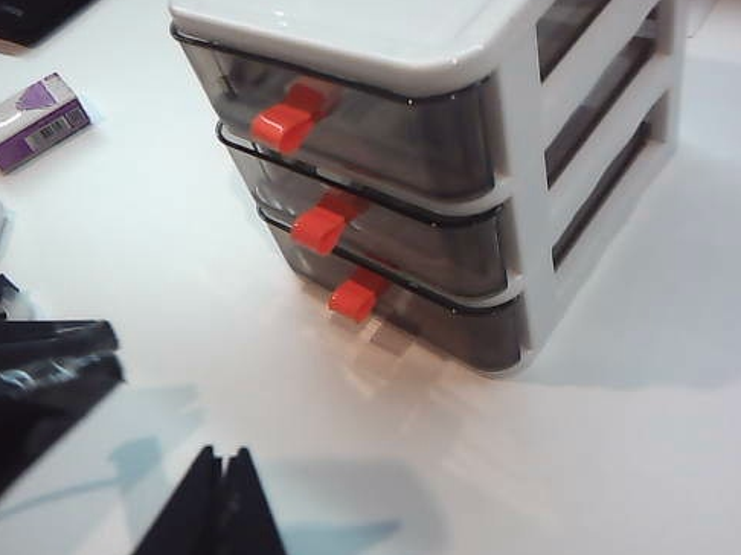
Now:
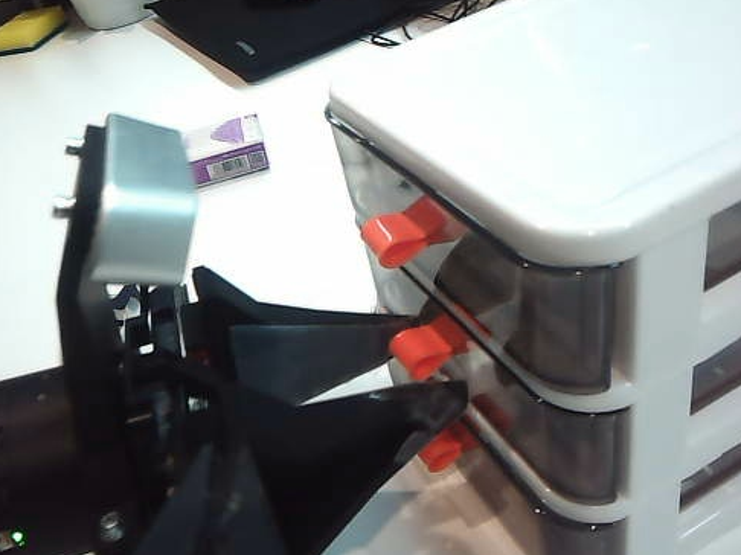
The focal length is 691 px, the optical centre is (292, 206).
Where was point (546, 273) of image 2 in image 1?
[428, 105]
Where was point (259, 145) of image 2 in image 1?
[74, 102]
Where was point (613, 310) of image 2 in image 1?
[485, 119]
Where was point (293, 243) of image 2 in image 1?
[146, 185]
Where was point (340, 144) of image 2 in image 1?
[194, 59]
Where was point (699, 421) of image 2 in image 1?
[555, 194]
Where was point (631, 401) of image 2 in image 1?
[511, 192]
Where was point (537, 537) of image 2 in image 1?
[458, 337]
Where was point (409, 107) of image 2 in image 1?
[255, 4]
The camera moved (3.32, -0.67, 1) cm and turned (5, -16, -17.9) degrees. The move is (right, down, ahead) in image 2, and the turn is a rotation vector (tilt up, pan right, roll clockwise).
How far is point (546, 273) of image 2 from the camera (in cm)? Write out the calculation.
In image 1: (428, 105)
Lens distortion: small
Corrected for the turn = (428, 105) rotated by (-5, 16, 17.9) degrees = (660, 241)
Disparity in x = 660 - 546 = 114 px
Pixels from centre = 660 - 292 = 368 px
Depth = (focal length × move right - pixels from centre × move ahead) / disparity = (691 × 3.32 - 368 × 1) / 114 = (2294.12 - 368) / 114 = 1926.12 / 114 = 16.9 cm
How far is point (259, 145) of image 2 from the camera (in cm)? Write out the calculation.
In image 1: (74, 102)
Lens distortion: small
Corrected for the turn = (74, 102) rotated by (-5, 16, 17.9) degrees = (303, 136)
Disparity in x = 303 - 259 = 44 px
Pixels from centre = 303 - 292 = 11 px
Depth = (focal length × move right - pixels from centre × move ahead) / disparity = (691 × 3.32 - 11 × 1) / 44 = (2294.12 - 11) / 44 = 2283.12 / 44 = 51.9 cm
